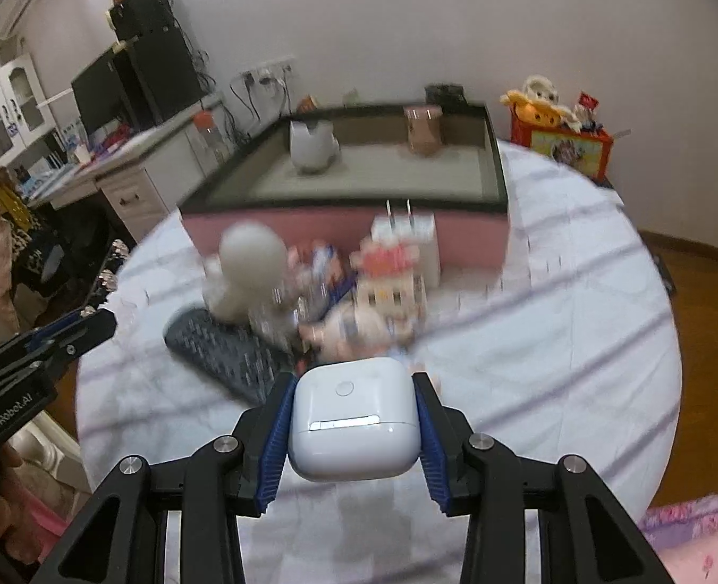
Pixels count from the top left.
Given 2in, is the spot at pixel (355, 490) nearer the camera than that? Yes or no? No.
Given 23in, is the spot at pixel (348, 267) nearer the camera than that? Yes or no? Yes.
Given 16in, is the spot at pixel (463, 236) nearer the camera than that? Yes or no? Yes.
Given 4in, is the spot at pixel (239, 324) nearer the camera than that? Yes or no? No.
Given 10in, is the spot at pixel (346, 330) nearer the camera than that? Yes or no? Yes.
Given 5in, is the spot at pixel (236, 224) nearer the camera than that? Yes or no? No.
